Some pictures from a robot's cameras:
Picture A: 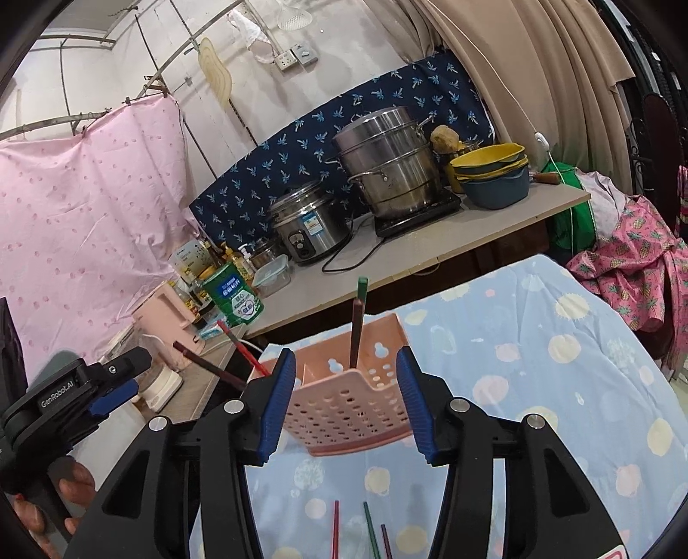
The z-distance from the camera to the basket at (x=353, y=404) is 26 cm.
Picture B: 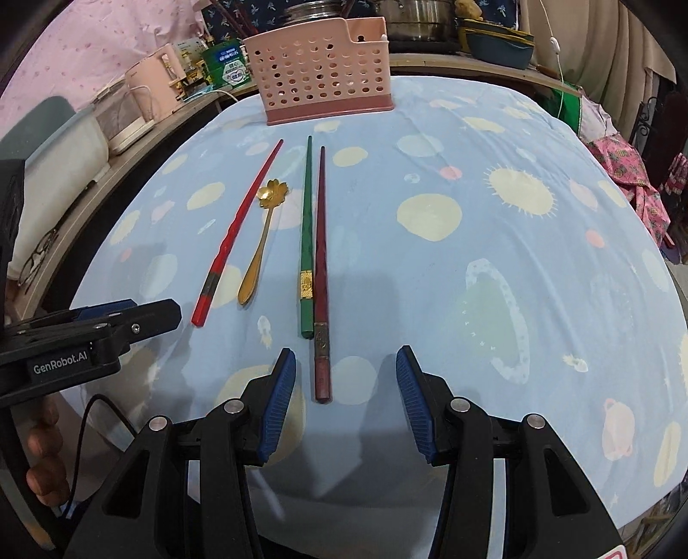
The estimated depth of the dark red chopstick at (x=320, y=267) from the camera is 16 cm.
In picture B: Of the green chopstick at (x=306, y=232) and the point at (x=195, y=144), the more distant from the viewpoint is the point at (x=195, y=144).
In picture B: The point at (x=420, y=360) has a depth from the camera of 12 cm.
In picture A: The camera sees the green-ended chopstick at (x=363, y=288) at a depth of 20 cm.
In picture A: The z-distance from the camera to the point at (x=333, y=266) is 84 cm.
